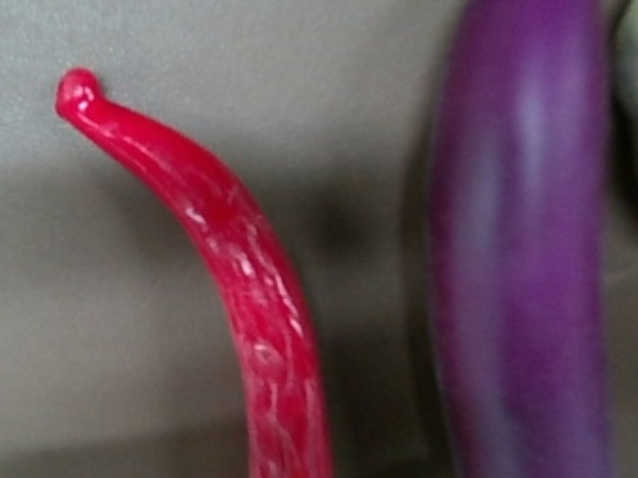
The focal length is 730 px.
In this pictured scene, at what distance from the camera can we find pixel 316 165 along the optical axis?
184 millimetres

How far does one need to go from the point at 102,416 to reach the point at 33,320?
0.03 m

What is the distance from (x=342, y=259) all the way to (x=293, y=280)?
2.4 centimetres

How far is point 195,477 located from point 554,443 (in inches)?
3.54

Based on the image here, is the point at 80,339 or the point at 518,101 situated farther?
the point at 80,339

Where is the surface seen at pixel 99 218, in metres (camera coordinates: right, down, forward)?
(-0.054, -0.005, 0.174)

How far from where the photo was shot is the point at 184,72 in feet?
0.57

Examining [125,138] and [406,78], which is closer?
[125,138]

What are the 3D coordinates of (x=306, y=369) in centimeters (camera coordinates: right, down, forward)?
(-0.3, 3.0, 16.7)

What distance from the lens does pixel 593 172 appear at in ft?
0.53

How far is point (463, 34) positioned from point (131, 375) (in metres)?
0.11

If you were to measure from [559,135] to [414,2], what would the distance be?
0.170 ft

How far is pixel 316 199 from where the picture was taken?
18.5cm

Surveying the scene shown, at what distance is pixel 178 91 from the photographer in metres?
0.17

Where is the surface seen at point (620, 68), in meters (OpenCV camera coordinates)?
(0.071, -0.040, 0.181)

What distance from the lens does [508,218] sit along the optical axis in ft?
0.52

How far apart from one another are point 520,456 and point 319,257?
6.7 cm

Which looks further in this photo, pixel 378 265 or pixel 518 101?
pixel 378 265

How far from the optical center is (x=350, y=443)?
0.20 meters

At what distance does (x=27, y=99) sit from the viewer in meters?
0.17

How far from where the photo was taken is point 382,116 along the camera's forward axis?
0.609 ft
